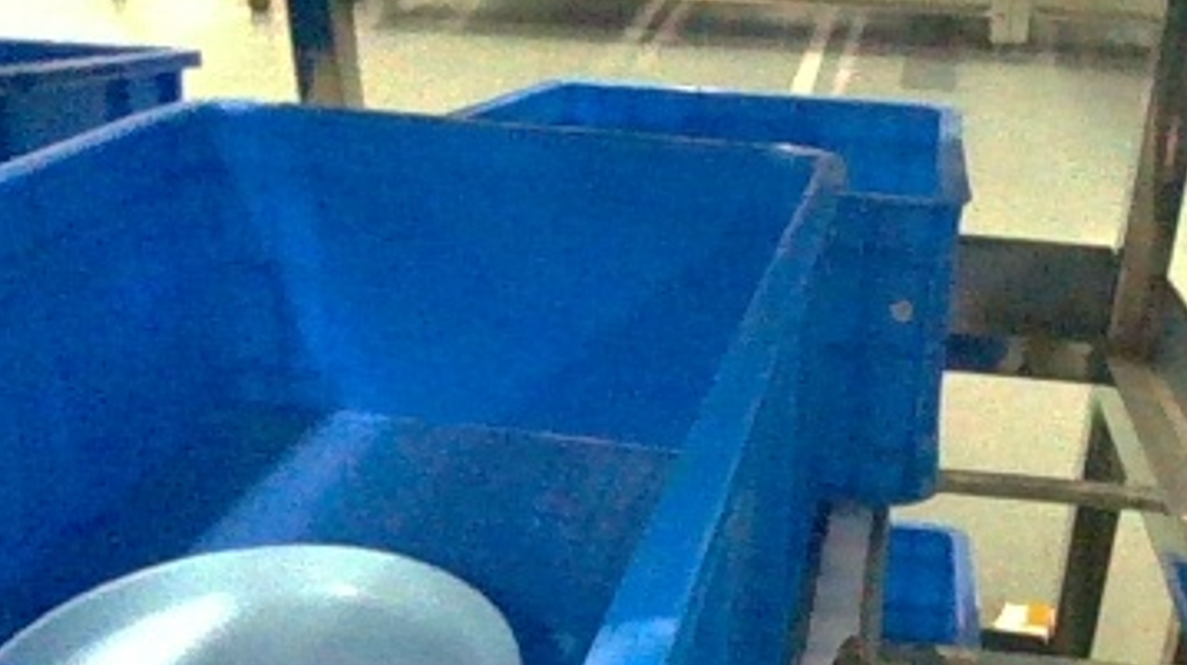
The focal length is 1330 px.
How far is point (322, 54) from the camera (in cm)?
104.2
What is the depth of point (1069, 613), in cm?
128.4
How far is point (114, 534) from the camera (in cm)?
59.3
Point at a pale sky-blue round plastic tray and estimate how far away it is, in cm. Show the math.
Location: (272, 636)
Endpoints: (84, 595), (519, 657)
Size in the image = √((519 - 84)² + (657 - 595)²) = 439 px
Physical size ≈ 17.0 cm
Depth = focal length · physical size / size in the image = 1330 · 17.0 / 439 = 51.5 cm
